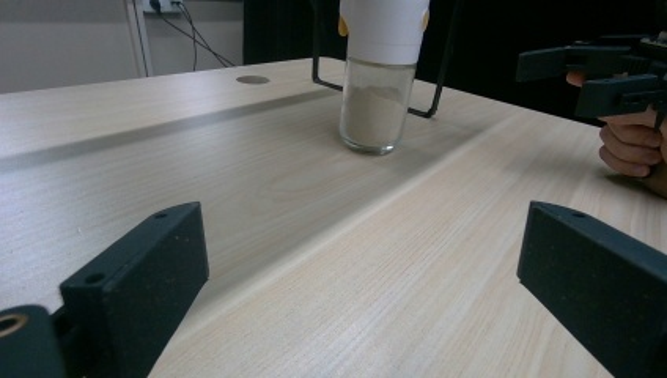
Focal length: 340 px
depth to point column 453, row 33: 15.5in
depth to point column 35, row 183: 9.8in
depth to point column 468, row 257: 8.9in
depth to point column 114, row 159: 11.4in
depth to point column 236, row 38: 70.9in
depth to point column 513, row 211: 11.0in
